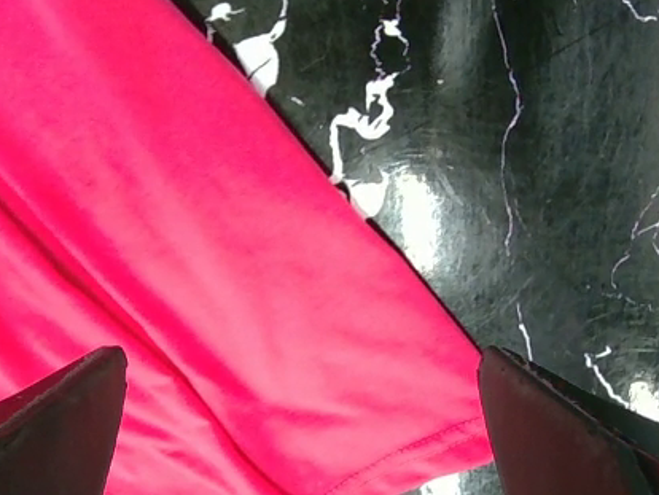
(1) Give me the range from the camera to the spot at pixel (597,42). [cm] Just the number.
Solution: 21
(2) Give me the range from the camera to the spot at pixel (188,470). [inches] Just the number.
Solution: 11
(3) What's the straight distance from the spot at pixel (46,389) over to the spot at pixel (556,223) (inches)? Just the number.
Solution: 7
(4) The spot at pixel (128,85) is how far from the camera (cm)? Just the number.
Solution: 22
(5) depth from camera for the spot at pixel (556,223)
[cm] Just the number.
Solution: 24
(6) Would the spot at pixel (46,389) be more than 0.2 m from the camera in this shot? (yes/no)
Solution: No
